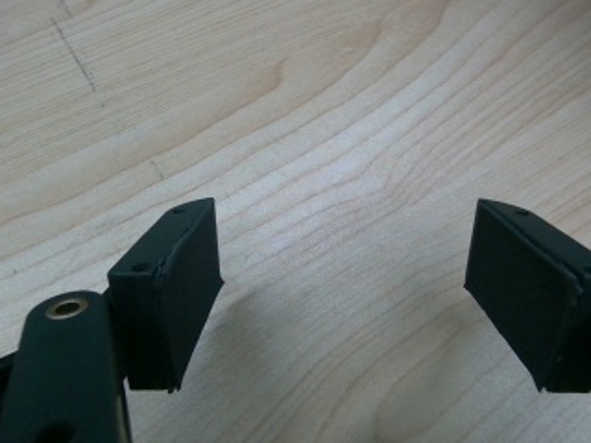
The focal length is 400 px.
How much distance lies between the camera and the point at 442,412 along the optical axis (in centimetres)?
9.5

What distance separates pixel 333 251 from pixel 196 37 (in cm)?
12.2

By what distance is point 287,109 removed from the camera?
0.152m

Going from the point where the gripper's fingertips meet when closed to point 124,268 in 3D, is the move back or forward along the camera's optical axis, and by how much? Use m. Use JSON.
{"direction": "back", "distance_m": 0.042}

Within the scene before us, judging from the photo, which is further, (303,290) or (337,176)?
(337,176)

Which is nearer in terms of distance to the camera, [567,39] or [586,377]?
[586,377]

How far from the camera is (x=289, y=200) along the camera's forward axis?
0.130 m

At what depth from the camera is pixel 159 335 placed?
0.232 ft

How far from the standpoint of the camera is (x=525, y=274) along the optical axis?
0.075 m

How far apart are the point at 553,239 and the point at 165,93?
0.144m

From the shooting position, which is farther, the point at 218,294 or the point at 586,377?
the point at 218,294

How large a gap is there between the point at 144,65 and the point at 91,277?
0.097 metres

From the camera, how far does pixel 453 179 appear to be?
13.0 cm

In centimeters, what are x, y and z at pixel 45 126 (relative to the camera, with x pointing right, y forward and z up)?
(-9.4, 15.5, 3.6)

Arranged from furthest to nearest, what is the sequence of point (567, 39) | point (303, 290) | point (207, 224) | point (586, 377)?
1. point (567, 39)
2. point (303, 290)
3. point (207, 224)
4. point (586, 377)

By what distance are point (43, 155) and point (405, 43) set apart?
149mm

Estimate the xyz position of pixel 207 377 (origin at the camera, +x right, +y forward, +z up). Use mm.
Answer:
(-22, 103, -40)

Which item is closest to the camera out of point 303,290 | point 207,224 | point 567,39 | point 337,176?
point 207,224

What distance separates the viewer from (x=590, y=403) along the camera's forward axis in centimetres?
9.2

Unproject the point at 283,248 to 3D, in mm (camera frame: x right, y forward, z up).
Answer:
(-3, 121, -8)

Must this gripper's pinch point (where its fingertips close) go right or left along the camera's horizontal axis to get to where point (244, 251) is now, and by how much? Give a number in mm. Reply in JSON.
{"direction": "left", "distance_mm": 30}

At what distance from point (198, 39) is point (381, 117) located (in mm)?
91

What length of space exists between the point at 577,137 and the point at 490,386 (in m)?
0.096

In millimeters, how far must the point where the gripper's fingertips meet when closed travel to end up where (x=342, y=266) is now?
13

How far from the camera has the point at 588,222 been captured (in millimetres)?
119

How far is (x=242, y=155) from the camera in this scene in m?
0.141

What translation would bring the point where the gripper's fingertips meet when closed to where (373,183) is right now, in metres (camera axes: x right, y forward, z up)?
(0.012, 0.021, 0.015)
